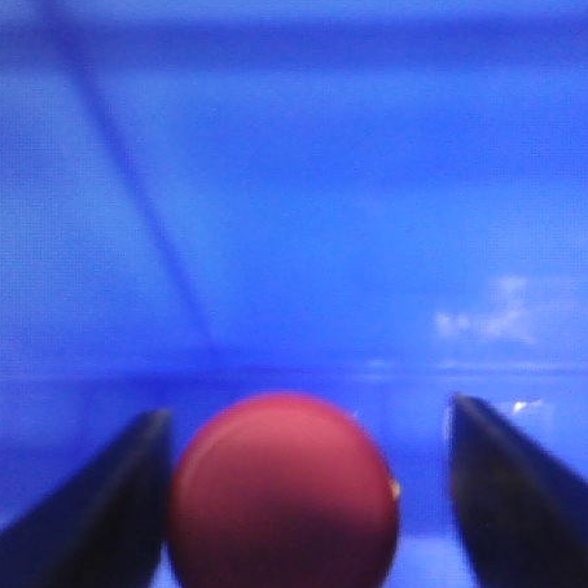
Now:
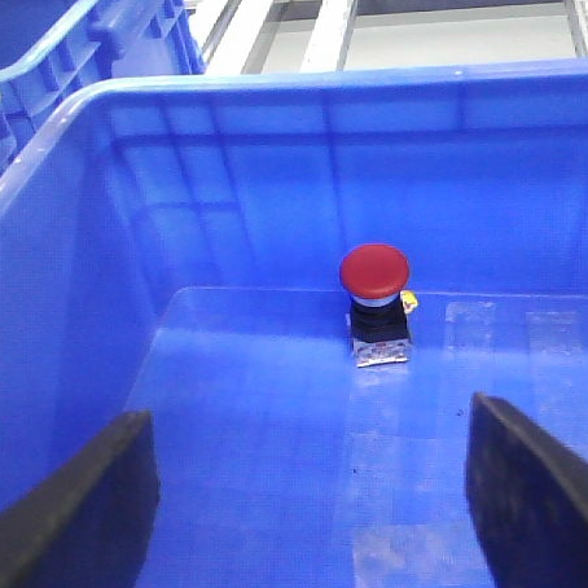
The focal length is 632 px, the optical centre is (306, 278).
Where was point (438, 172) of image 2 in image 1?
[484, 158]
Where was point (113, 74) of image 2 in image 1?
out of view
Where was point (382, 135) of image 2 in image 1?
[291, 26]
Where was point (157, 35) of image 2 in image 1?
out of view
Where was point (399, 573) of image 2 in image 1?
out of view
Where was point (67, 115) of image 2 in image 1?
out of view
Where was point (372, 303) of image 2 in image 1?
out of view
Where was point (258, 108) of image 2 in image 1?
out of view
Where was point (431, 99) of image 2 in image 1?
out of view
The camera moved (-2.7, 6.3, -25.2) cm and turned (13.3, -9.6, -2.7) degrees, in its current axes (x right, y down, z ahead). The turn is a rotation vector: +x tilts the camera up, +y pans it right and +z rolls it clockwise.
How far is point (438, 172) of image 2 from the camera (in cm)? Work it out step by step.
In image 1: (484, 158)
Lens distortion: small
With the camera's turn undone = (484, 158) rotated by (-13.3, 9.6, 2.7) degrees = (604, 315)
Disparity in x = 604 − 438 = 166 px
Pixels from centre = 604 − 306 = 298 px
Depth = (focal length × move right − pixels from centre × move ahead) / disparity = (632 × (-2.7) − 298 × (-25.2)) / 166 = (-1706.4 − (-7509.6)) / 166 = 5803.2 / 166 = 35.0 cm
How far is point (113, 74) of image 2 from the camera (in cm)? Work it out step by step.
In image 1: out of view, so can't triangulate
Estimated depth ≈ 47.8 cm
